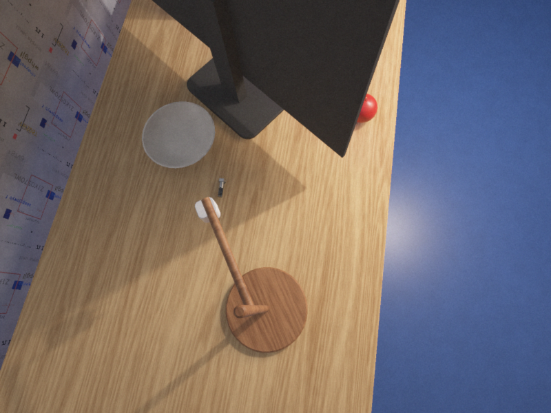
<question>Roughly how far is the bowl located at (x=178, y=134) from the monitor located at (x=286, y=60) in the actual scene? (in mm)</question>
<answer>335 mm</answer>
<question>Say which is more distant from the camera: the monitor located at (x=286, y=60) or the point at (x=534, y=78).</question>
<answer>The point at (x=534, y=78)</answer>
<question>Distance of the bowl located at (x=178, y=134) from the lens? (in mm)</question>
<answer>768 mm</answer>
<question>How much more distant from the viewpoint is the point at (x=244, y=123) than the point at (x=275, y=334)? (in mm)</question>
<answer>129 mm</answer>
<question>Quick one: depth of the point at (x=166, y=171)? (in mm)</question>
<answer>749 mm</answer>
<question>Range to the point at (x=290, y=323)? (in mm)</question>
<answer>636 mm</answer>
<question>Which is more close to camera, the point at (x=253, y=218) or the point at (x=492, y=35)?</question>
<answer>The point at (x=253, y=218)</answer>
